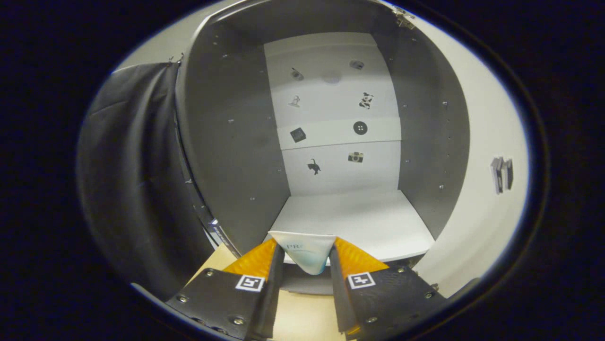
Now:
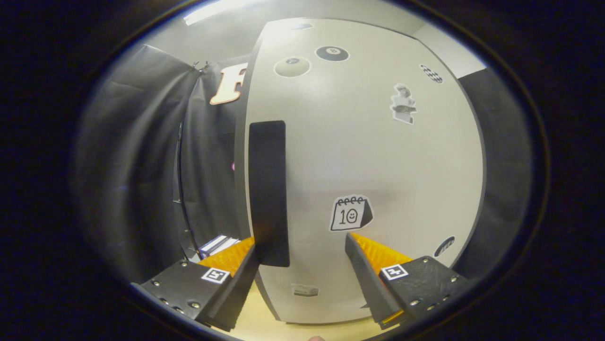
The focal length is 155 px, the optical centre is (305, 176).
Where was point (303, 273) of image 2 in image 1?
hidden
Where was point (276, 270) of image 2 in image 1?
hidden
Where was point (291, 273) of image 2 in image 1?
hidden
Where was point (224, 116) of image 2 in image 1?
hidden
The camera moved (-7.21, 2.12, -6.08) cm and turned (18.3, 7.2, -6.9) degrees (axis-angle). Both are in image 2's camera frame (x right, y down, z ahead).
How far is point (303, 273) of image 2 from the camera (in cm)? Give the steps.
In image 1: hidden, so can't triangulate
Estimated depth ≈ 14.6 cm
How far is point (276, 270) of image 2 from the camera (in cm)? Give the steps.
In image 1: hidden, so can't triangulate
Estimated depth ≈ 14.7 cm
